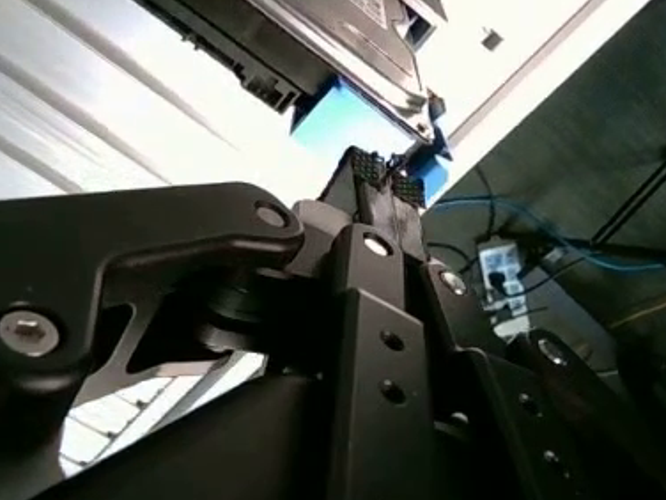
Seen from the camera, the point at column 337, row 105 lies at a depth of 0.18 m.
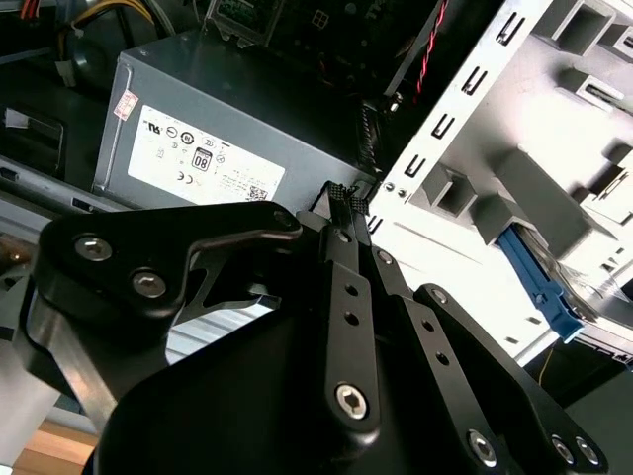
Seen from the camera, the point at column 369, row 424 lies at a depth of 0.06 m.
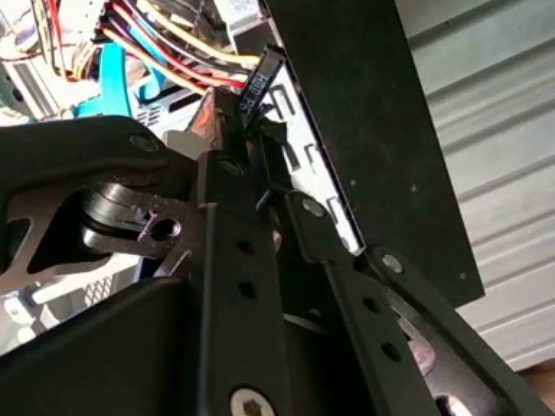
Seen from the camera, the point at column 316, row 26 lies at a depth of 0.17 m.
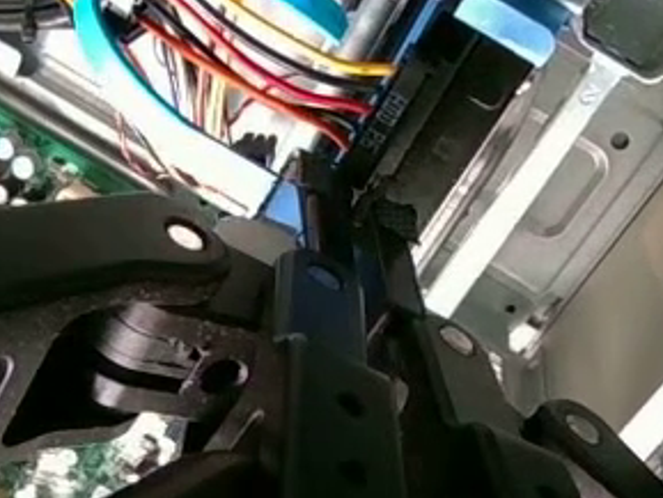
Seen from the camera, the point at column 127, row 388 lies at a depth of 0.11 m.
